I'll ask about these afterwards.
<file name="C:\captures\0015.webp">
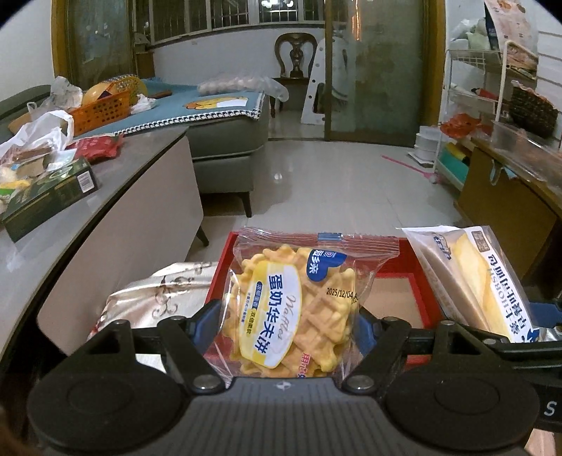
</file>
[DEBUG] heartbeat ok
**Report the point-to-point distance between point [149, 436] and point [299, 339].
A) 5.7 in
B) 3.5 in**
B) 3.5 in

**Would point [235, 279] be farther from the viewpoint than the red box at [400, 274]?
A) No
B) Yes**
A) No

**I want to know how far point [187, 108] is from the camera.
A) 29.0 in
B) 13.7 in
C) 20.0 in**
A) 29.0 in

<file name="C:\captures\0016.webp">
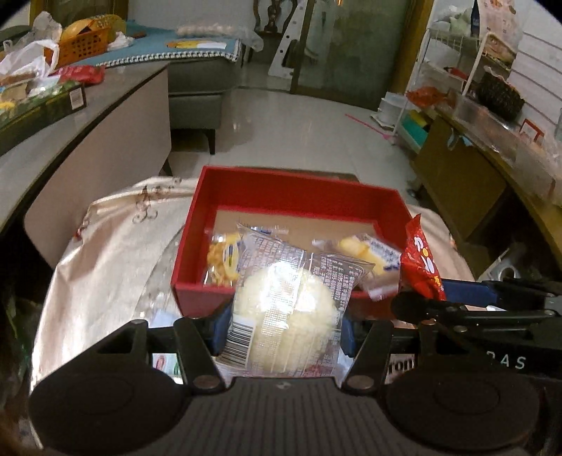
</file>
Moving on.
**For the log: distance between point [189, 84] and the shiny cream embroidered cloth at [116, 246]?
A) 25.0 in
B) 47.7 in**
A) 25.0 in

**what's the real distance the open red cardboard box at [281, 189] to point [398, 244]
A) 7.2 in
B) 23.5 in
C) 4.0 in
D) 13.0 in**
A) 7.2 in

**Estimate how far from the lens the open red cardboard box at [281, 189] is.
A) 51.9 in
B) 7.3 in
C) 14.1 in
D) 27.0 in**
C) 14.1 in

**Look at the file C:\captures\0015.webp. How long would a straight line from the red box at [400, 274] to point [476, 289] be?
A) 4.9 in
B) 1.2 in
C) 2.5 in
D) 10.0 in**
D) 10.0 in

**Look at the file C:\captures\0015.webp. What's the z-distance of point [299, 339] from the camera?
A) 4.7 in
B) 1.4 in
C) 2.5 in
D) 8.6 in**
A) 4.7 in

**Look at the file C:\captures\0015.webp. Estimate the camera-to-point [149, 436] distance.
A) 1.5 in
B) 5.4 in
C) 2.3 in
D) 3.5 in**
A) 1.5 in

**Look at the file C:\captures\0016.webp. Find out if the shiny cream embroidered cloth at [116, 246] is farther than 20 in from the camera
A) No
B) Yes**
A) No

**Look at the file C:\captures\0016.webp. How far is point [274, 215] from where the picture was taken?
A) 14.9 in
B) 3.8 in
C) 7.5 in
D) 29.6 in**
A) 14.9 in

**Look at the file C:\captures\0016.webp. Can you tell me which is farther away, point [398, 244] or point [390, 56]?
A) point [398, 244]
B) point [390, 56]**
B) point [390, 56]

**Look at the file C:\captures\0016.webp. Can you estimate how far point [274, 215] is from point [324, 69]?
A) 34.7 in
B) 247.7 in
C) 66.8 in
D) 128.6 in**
C) 66.8 in

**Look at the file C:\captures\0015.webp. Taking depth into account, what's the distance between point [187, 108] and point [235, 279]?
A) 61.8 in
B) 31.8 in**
B) 31.8 in

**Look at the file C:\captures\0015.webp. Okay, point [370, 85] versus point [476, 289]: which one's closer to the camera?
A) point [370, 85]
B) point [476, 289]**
B) point [476, 289]

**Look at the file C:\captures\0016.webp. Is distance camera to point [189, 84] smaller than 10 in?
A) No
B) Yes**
A) No

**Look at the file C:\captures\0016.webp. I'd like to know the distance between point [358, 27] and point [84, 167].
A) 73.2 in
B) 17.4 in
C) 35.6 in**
A) 73.2 in

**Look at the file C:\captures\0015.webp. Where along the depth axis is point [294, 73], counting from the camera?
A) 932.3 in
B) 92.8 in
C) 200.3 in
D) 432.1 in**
B) 92.8 in

